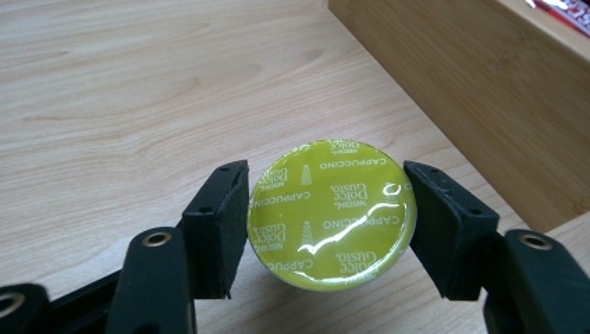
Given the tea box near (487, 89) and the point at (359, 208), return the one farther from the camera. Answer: The tea box near (487, 89).
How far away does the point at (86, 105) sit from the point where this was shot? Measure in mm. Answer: Around 180 millimetres.
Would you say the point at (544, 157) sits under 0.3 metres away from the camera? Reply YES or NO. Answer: YES.
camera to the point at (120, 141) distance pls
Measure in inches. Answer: Around 6.6 inches.
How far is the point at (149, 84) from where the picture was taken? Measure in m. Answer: Around 0.193 metres.
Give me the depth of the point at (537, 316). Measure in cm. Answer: Around 4.7 centimetres.
